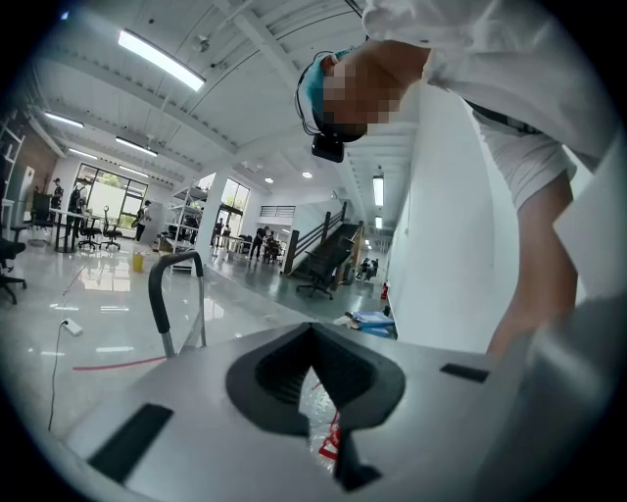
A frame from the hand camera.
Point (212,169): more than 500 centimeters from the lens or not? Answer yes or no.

No.

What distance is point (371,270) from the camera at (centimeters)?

Roughly 461.9 centimeters.

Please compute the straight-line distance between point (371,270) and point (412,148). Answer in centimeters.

Roughly 365.5 centimeters.

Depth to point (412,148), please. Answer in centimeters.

Roughly 173.1 centimeters.

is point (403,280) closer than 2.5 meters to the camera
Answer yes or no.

Yes.

